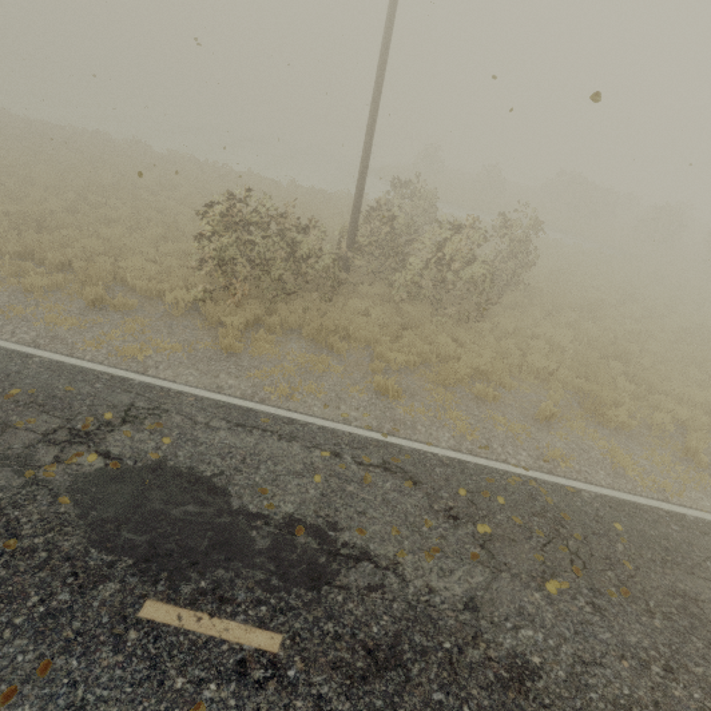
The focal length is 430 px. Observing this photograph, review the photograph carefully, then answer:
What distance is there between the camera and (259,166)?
2955 centimetres

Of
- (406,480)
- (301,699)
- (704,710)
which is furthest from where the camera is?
(406,480)

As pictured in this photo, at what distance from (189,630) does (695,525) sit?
7.80 m

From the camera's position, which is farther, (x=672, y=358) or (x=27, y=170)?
(x=27, y=170)

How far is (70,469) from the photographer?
595 cm

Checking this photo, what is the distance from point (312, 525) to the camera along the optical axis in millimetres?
5794

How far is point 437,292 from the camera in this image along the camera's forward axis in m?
13.2

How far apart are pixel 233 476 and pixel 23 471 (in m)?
2.65

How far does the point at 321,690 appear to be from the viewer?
426 cm

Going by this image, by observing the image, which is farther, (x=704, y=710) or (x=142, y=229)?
(x=142, y=229)

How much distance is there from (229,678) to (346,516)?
2.26 meters

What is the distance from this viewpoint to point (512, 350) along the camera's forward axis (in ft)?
37.3

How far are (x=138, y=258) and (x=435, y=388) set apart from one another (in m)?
8.40

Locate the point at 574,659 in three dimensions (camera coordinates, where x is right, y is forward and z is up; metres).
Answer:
(2.49, 4.85, -3.45)

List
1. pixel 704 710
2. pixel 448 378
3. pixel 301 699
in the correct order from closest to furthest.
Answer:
pixel 301 699
pixel 704 710
pixel 448 378

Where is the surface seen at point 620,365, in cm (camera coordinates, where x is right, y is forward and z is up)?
(756, 1190, -27)

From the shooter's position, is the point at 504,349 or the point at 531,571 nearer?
the point at 531,571

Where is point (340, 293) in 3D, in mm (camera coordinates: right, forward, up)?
(-440, 12849, 1885)

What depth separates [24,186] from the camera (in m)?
15.7

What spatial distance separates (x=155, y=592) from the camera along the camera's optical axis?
4790mm

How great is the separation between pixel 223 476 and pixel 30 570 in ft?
7.44
